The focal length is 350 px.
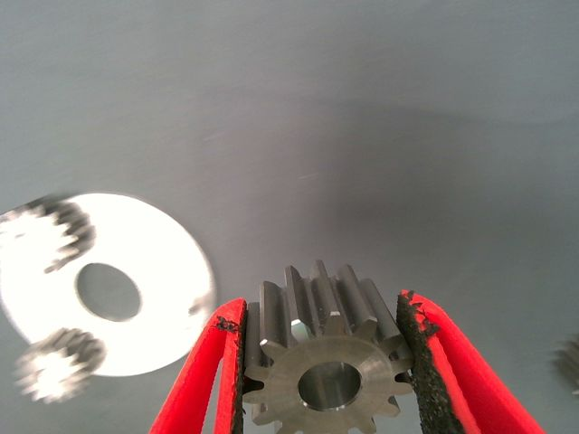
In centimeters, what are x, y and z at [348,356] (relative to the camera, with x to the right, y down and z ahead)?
(1.2, 3.3, 8.0)

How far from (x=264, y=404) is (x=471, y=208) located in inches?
7.85

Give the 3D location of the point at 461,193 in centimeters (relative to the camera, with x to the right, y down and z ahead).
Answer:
(10.9, -1.2, 22.6)

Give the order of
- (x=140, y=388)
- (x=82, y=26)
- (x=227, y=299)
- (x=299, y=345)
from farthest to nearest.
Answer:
1. (x=140, y=388)
2. (x=227, y=299)
3. (x=82, y=26)
4. (x=299, y=345)

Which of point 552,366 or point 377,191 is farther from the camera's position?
point 552,366

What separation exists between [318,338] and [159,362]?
0.699 feet

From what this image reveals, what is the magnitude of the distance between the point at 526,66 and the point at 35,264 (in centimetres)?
31.0

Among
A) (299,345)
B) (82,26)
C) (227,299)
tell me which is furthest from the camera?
(227,299)

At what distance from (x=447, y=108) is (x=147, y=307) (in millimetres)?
233

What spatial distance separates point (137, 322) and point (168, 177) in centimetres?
10.4

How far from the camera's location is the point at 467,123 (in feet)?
0.702

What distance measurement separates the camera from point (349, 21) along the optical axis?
201mm

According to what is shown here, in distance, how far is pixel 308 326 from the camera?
3.07 inches

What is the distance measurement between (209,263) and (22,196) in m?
0.120

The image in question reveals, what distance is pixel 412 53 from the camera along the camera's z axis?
0.204 m

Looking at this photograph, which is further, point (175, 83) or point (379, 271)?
point (379, 271)

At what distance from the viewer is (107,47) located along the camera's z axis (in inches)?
7.71

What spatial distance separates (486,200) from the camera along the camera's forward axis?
0.753 feet

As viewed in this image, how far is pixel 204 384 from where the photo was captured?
0.071 metres

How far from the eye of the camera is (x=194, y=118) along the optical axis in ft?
0.680

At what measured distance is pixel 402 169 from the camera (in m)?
0.220

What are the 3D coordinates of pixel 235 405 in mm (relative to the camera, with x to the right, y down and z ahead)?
(-11, 37, 65)
